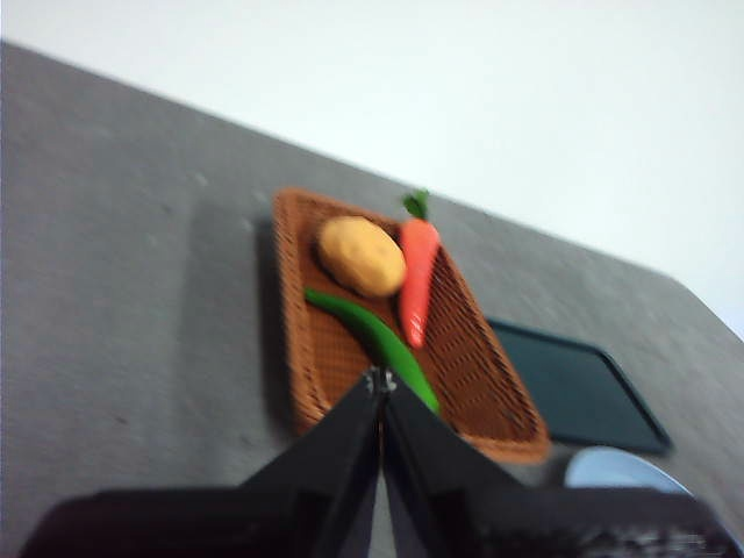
Q: Given the gripper's current pointing direction, how far ahead of the fingertips is the glossy dark green elongated pepper at (374, 334)? Use cm. Number only.
A: 27.6
Q: Q: lateral offset of the glossy dark green elongated pepper at (374, 334) from the end effector's fingertips. Use cm. Number only. Positive means left.
A: 0.5
